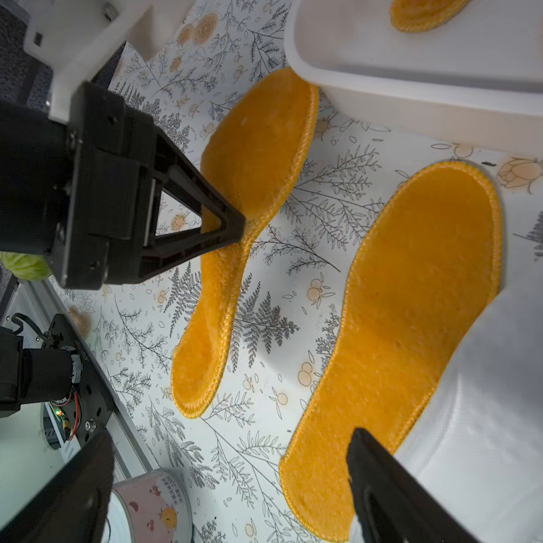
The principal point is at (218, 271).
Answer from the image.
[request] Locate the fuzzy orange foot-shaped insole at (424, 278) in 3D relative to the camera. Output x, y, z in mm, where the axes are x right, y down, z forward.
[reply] (122, 2, 189)
